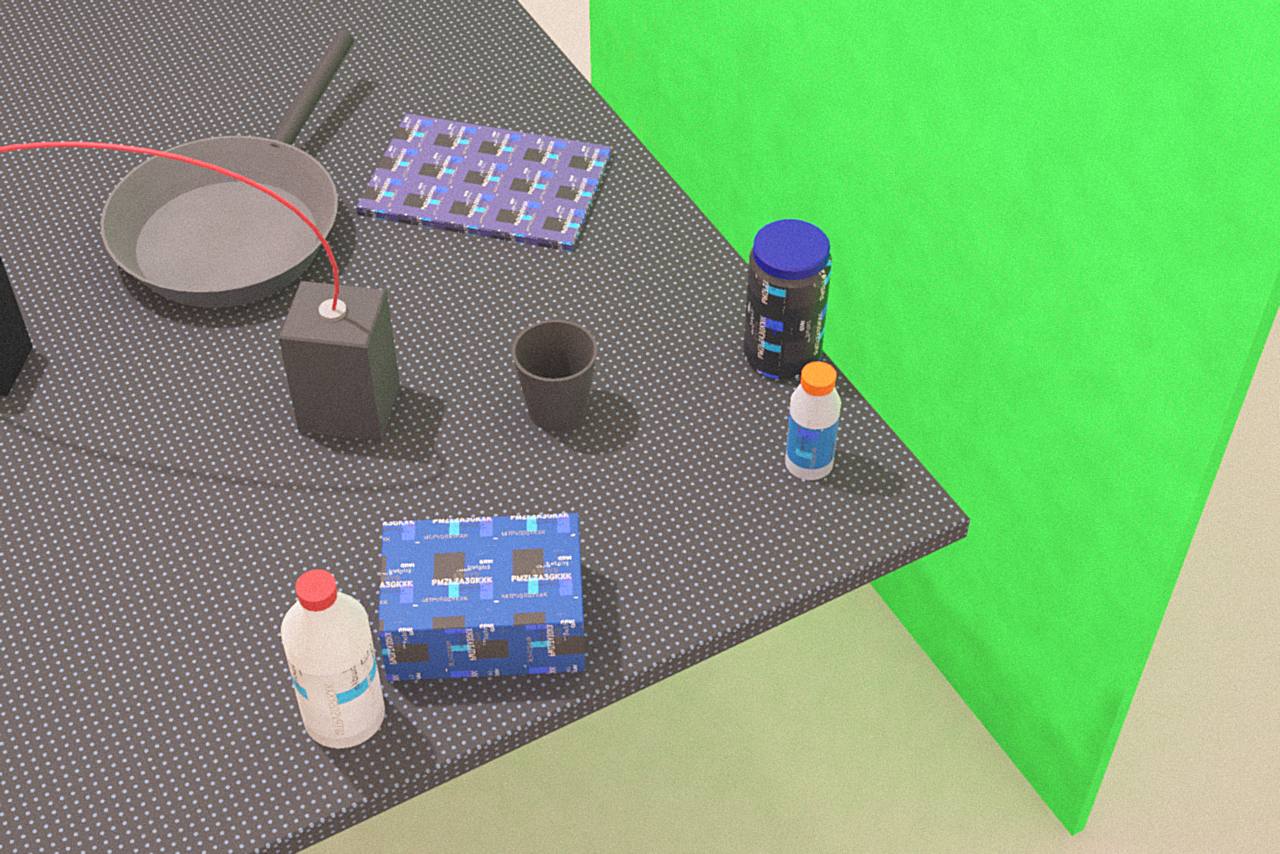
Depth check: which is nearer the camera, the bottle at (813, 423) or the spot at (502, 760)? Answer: the bottle at (813, 423)
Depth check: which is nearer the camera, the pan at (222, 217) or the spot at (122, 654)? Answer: the spot at (122, 654)
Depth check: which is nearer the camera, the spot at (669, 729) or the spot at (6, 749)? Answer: the spot at (6, 749)
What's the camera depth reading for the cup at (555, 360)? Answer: 1.71 m
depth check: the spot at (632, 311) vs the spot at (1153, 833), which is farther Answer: the spot at (1153, 833)
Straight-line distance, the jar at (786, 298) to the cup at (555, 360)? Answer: 0.23 m
